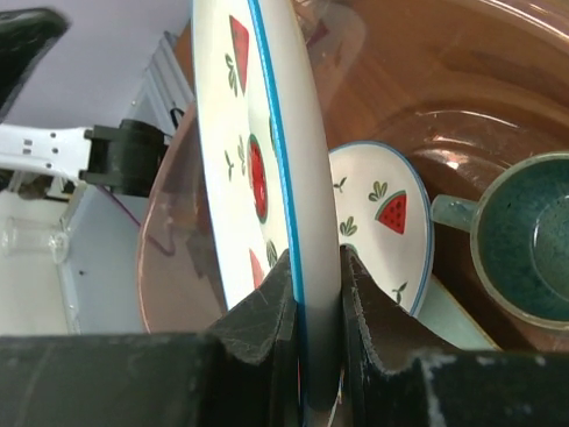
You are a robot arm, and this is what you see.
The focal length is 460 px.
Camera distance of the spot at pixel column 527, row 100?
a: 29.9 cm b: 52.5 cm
a

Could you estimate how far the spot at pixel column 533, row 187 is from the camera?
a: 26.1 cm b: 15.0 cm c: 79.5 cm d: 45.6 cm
a

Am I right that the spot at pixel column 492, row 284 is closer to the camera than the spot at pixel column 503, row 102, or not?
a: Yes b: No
a

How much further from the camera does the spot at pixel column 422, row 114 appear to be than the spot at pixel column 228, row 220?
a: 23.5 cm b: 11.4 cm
b

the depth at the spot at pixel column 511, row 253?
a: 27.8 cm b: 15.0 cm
a

